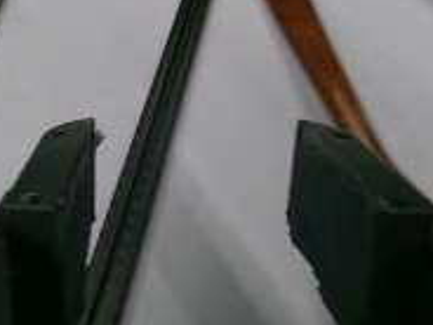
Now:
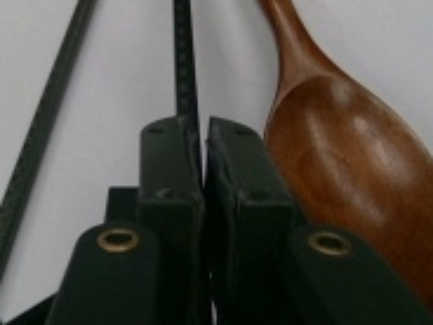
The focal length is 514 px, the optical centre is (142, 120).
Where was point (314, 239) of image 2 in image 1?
on the gripper
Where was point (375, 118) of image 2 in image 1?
out of view
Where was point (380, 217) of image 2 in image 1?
out of view
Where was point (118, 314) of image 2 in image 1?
on the gripper
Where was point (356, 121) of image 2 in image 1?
out of view
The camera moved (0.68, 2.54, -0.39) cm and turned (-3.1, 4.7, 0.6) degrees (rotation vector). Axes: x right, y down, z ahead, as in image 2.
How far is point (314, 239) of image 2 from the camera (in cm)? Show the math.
In image 1: it moves with the camera, so can't triangulate
Depth by eye ≈ 6.9 cm
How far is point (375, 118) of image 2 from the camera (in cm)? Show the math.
In image 1: out of view, so can't triangulate
Depth by eye ≈ 12.7 cm
